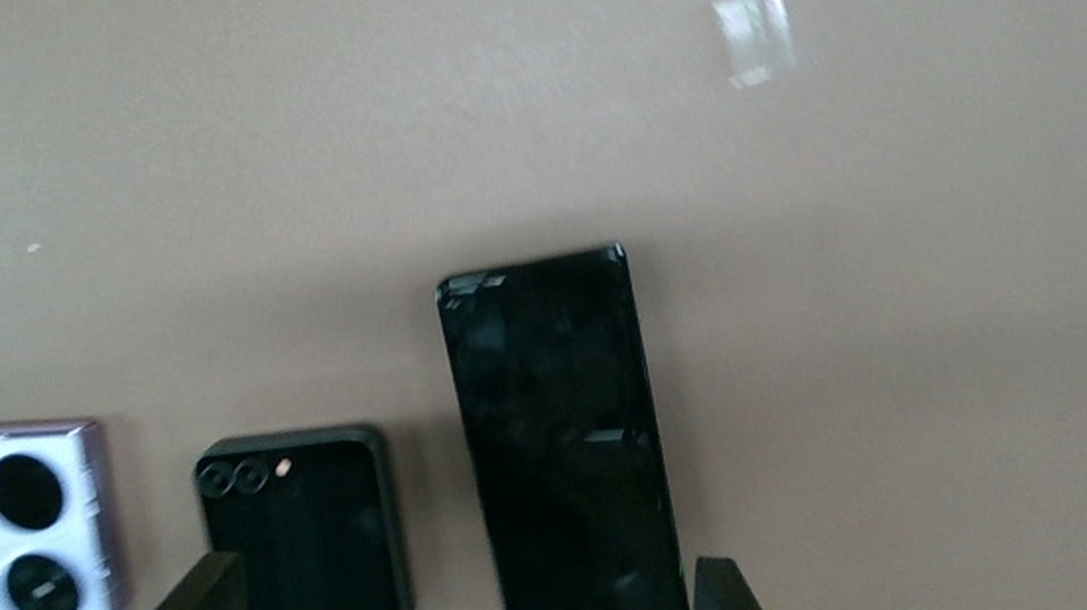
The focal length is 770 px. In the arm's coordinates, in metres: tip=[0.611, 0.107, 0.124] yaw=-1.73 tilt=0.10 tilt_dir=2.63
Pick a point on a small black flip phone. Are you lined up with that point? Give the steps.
Small black flip phone: at (306, 530)
Where the gripper would land: (502, 400)
Error right in the picture ≈ -0.077 m
Error up in the picture ≈ -0.052 m
Picture right, in the arm's axes = (cos(yaw), sin(yaw)) = (cos(-1.73), sin(-1.73)) = (-0.159, -0.987)
Picture up, in the arm's axes = (-sin(yaw), cos(yaw)) = (0.987, -0.159)
Move = error right × picture right + error up × picture up = -0.077 × (-0.159, -0.987) + (-0.052) × (0.987, -0.159) = (-0.039, 0.084) m
New position = tip + move = (0.611, 0.107) + (-0.039, 0.084) = (0.572, 0.191) m
Length of the move = √((-0.039)² + 0.084²) = 0.093 m
Lined up (within 0.02 m)? 0.093 ≥ 0.02, so no
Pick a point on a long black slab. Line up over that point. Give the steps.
Long black slab: at (564, 451)
Where the gripper would land: (502, 400)
Error right in the picture ≈ 0.021 m
Error up in the picture ≈ -0.019 m
Picture right, in the arm's axes = (cos(yaw), sin(yaw)) = (cos(-1.73), sin(-1.73)) = (-0.159, -0.987)
Picture up, in the arm's axes = (-sin(yaw), cos(yaw)) = (0.987, -0.159)
Move = error right × picture right + error up × picture up = 0.021 × (-0.159, -0.987) + (-0.019) × (0.987, -0.159) = (-0.022, -0.018) m
New position = tip + move = (0.611, 0.107) + (-0.022, -0.018) = (0.589, 0.089) m
Length of the move = √((-0.022)² + (-0.018)²) = 0.028 m
Lined up before the move (within 0.02 m)? 0.028 ≥ 0.02, so no
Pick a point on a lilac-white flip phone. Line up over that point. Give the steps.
Lilac-white flip phone: at (4, 526)
Where the gripper would land: (502, 400)
Error right in the picture ≈ -0.194 m
Error up in the picture ≈ -0.049 m
Picture right, in the arm's axes = (cos(yaw), sin(yaw)) = (cos(-1.73), sin(-1.73)) = (-0.159, -0.987)
Picture up, in the arm's axes = (-sin(yaw), cos(yaw)) = (0.987, -0.159)
Move = error right × picture right + error up × picture up = -0.194 × (-0.159, -0.987) + (-0.049) × (0.987, -0.159) = (-0.018, 0.199) m
New position = tip + move = (0.611, 0.107) + (-0.018, 0.199) = (0.593, 0.306) m
Length of the move = √((-0.018)² + 0.199²) = 0.200 m
Lined up before the move (within 0.02 m)? 0.200 ≥ 0.02, so no
